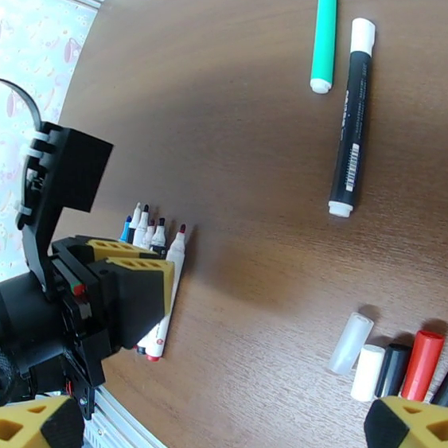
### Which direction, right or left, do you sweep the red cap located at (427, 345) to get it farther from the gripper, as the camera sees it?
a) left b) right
b

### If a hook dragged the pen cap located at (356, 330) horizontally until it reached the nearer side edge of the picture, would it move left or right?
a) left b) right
b

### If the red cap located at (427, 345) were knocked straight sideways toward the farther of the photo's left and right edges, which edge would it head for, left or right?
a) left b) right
a

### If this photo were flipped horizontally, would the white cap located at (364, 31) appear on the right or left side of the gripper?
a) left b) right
a

